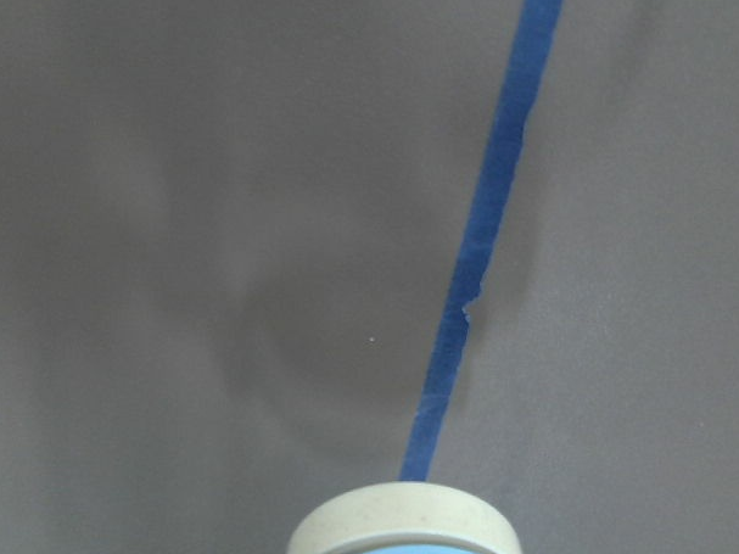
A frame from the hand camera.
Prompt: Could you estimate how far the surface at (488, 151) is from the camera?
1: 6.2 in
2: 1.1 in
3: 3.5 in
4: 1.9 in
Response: 1

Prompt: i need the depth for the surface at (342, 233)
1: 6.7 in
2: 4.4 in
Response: 1

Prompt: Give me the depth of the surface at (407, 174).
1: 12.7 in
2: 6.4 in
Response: 2

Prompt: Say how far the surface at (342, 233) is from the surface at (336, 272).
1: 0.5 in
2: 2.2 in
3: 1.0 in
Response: 1

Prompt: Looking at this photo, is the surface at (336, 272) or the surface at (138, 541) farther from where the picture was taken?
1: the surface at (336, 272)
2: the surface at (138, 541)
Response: 2

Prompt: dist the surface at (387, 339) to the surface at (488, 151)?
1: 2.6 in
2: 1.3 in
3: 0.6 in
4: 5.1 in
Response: 1

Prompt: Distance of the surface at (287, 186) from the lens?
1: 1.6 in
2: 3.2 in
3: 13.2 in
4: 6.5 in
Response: 4

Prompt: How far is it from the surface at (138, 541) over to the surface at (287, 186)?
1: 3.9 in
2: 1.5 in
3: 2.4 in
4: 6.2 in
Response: 4

